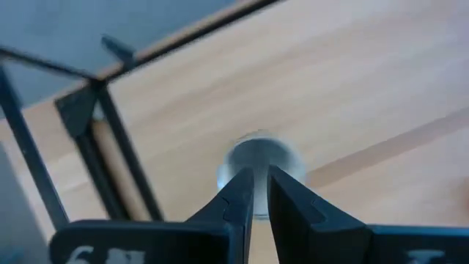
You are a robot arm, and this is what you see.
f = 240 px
[request] How far are the fingers' ends from the black rod near column 17, row 124, in m? No need to be exact. Digits only.
[reply] 0.42
